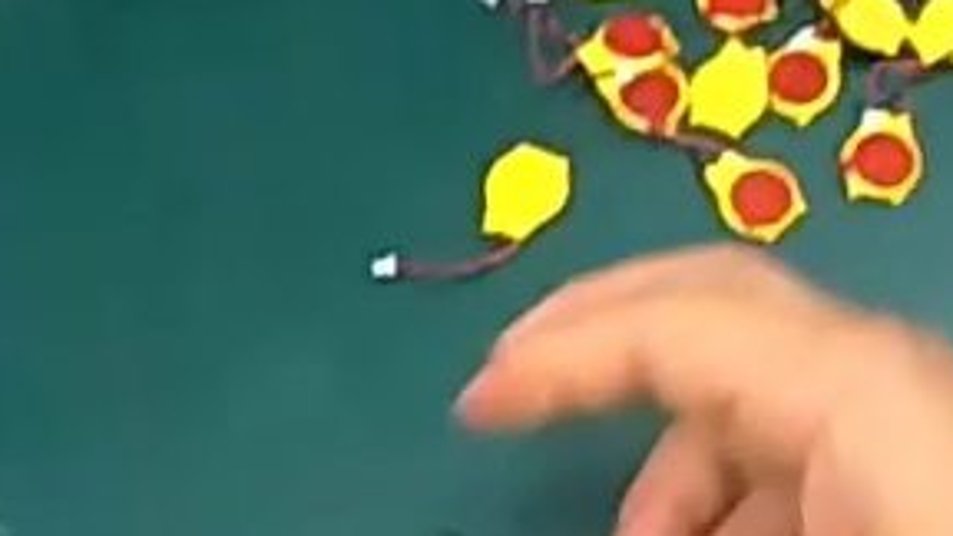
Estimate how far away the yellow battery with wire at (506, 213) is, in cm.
47.9
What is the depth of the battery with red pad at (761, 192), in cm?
48.6
